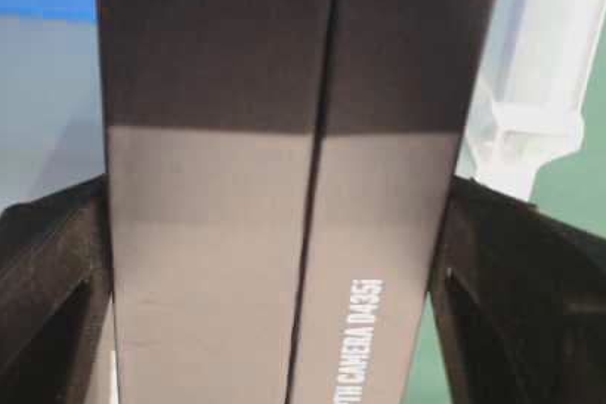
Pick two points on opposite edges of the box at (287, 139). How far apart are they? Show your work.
True span ~ 4.8 cm
Edges: (105, 139), (460, 139)
Span in the image = 460 - 105 = 355 px
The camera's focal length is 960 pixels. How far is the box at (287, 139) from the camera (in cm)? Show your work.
Distance from the camera = focal length * true span / span in the image = 960 * 4.8 / 355 = 13.0 cm
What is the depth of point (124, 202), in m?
0.136
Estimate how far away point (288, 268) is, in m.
0.145
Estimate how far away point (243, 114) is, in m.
0.126
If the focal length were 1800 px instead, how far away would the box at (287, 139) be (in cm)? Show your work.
Distance from the camera = focal length * true span / span in the image = 1800 * 4.8 / 355 = 24.3 cm
